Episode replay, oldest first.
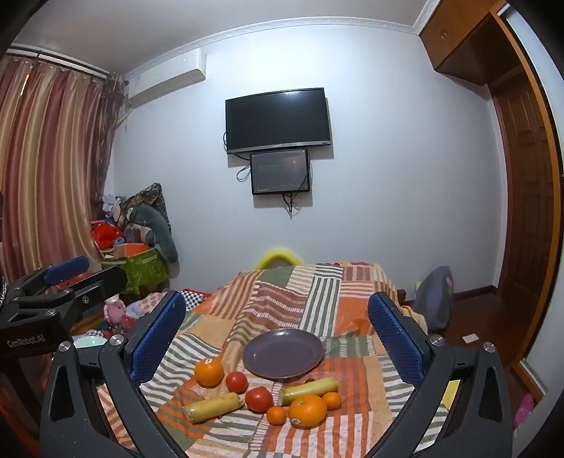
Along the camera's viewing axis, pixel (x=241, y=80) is 55 inches out.
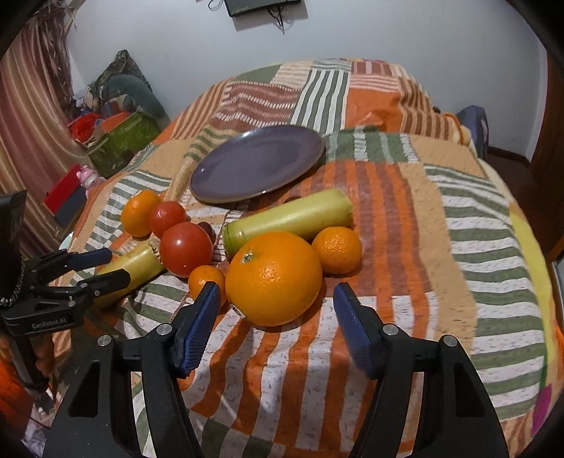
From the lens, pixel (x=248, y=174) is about 11 inches away.
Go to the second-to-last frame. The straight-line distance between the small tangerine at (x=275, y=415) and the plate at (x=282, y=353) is 8 inches.
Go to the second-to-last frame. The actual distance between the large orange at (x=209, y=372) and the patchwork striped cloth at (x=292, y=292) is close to 17 inches.
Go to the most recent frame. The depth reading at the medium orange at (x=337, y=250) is 6 inches.
